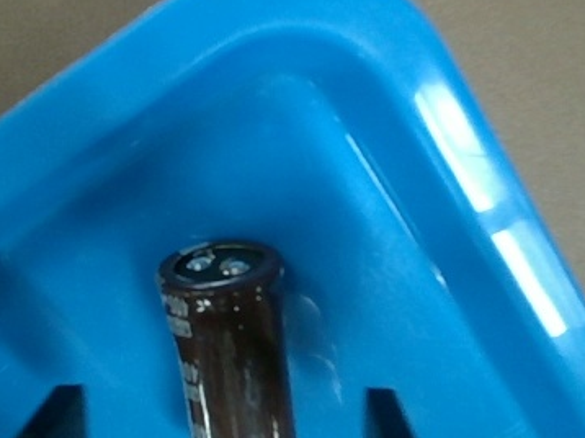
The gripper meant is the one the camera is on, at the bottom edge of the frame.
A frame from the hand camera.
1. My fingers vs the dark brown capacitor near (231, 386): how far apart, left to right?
Right: 0.3 centimeters.
